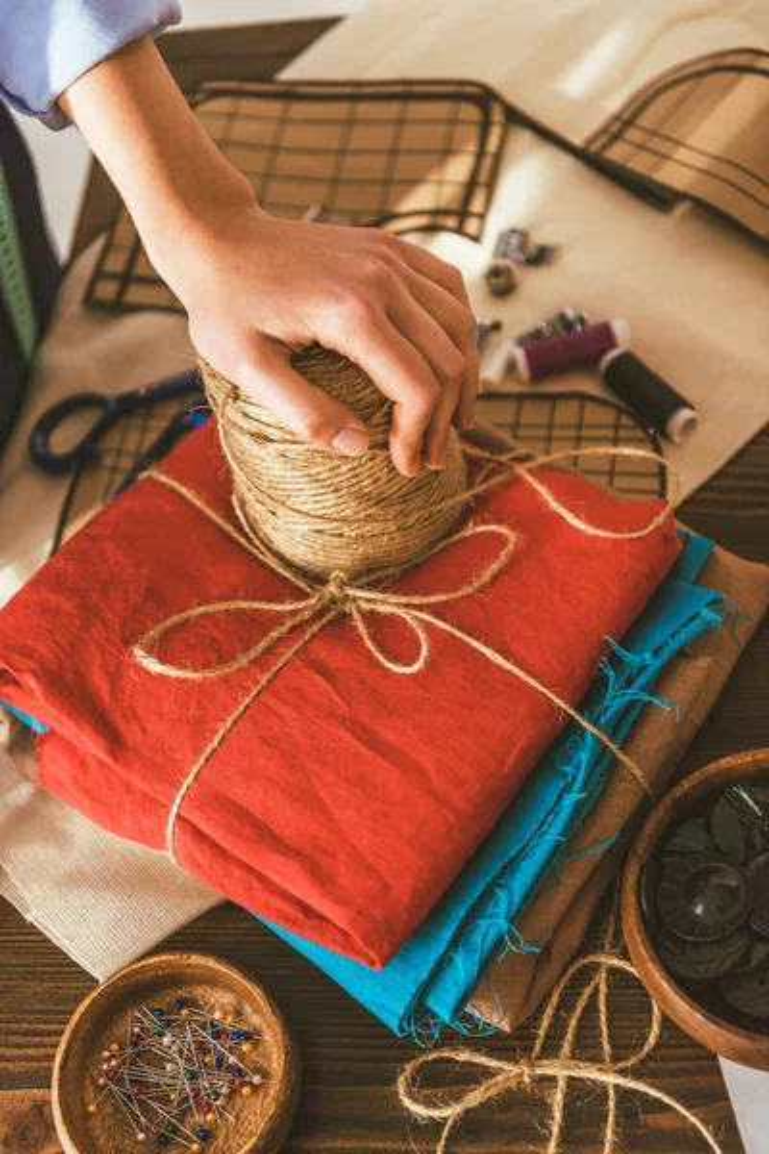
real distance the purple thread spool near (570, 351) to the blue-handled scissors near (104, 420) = 25.2 centimeters
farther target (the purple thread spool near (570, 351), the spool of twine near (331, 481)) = The purple thread spool
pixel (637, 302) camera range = 97.2 centimeters
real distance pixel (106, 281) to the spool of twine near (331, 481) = 34.4 centimeters
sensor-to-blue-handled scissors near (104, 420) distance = 95.1 centimeters
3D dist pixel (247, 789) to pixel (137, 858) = 9.5 centimeters
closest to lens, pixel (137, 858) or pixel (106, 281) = Pixel (137, 858)
